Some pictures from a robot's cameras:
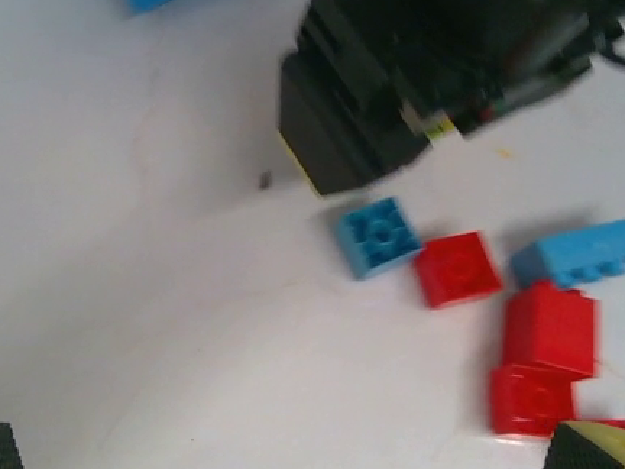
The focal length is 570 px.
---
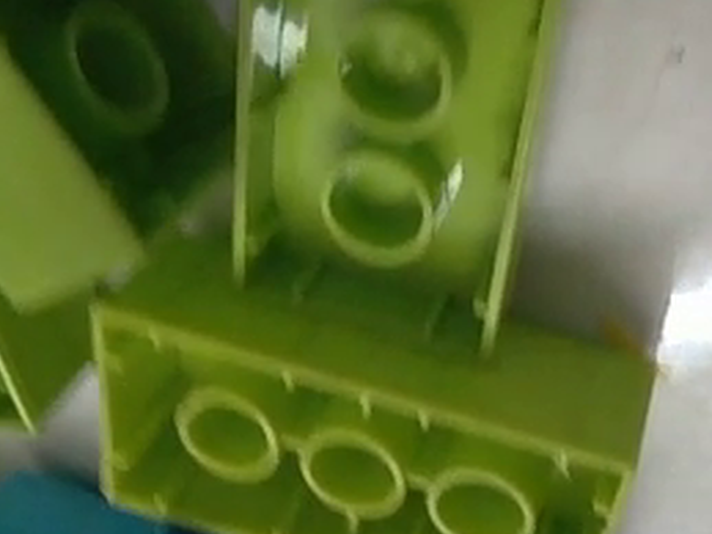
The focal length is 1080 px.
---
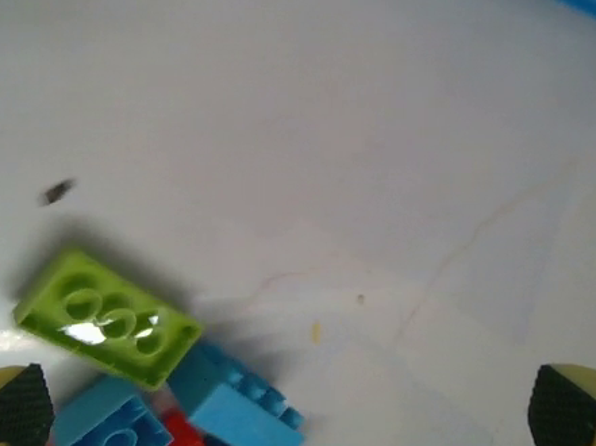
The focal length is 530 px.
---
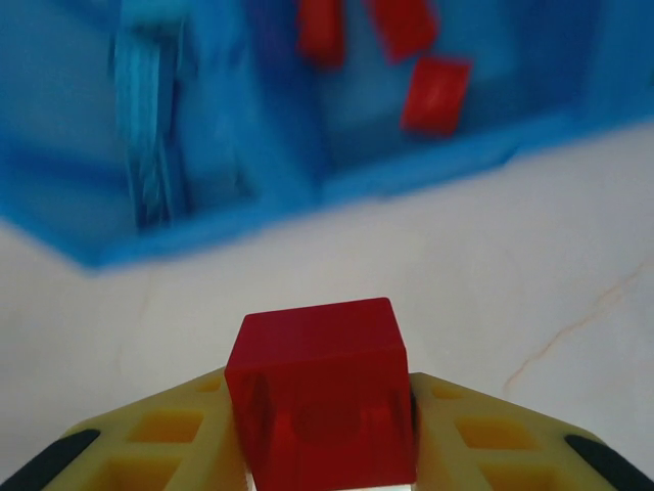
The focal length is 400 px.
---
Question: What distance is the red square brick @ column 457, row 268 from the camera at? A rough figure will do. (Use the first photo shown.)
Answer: 0.29m

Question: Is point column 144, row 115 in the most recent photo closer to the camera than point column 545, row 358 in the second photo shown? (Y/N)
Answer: N

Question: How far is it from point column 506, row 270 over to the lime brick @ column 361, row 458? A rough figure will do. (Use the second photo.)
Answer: 0.03m

